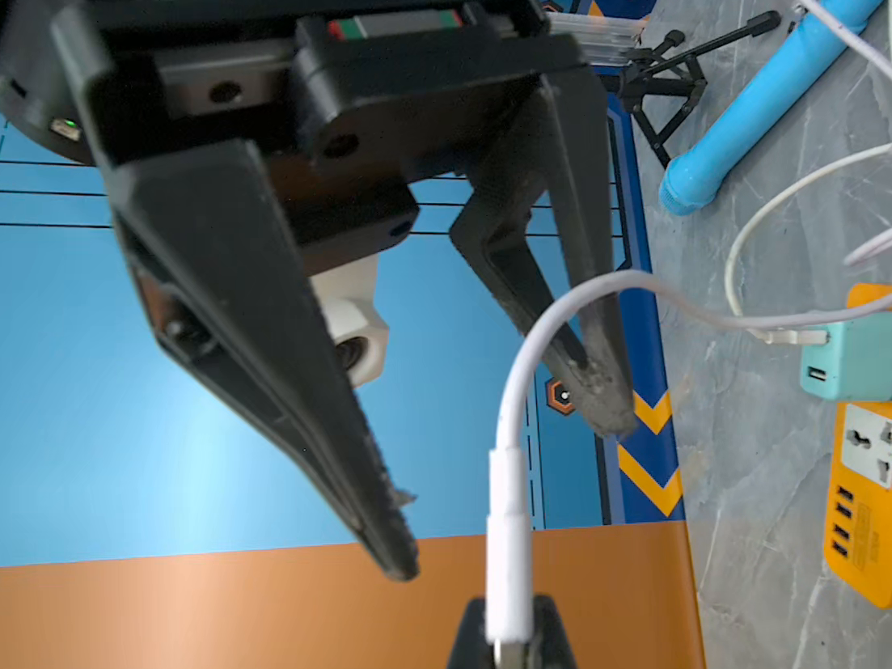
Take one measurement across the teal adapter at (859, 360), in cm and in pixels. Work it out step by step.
Real size ≈ 3.8 cm
Edges: (859, 318), (859, 401)
Apparent size = 401 - 318 = 83 px
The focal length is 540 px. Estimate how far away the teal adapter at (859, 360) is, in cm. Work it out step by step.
Distance = focal length · real size / apparent size = 540 · 3.8 / 83 = 24.7 cm
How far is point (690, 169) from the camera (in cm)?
47.0
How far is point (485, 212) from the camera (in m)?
0.156
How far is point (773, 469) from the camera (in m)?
0.421
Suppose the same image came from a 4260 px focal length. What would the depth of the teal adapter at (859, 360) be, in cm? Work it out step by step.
Distance = focal length · real size / apparent size = 4260 · 3.8 / 83 = 195.0 cm
